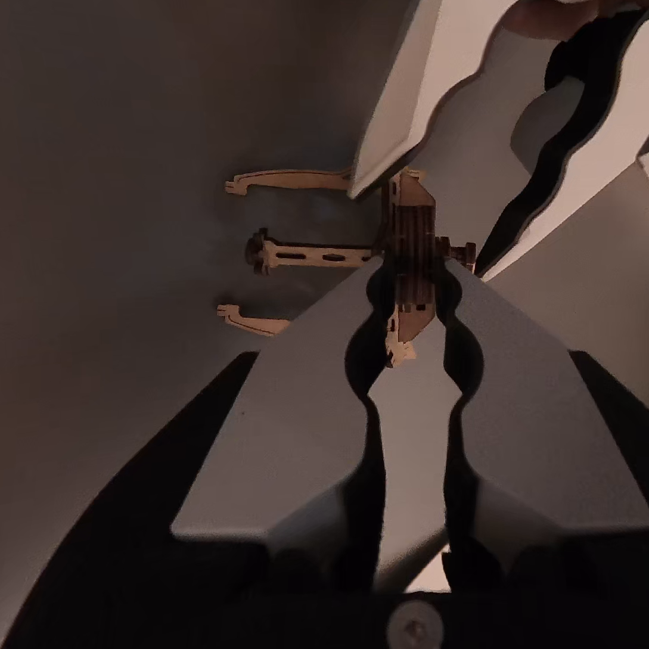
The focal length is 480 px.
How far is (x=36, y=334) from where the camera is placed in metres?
0.178

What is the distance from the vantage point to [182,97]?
183 millimetres

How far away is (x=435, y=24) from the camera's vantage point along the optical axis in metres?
0.115

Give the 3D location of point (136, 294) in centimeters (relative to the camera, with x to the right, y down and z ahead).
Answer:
(-6.1, -1.1, 18.6)

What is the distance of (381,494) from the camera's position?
0.680 ft

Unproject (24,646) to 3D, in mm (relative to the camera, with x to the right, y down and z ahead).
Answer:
(-31, 35, 63)

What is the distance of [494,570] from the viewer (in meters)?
0.220

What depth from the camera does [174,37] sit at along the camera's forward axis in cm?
18.0

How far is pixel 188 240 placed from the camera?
0.619ft

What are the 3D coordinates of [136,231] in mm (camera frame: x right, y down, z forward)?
(-61, -33, 184)

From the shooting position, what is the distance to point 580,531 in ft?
0.194

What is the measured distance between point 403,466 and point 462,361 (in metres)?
0.142

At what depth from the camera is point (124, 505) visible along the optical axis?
0.248 ft
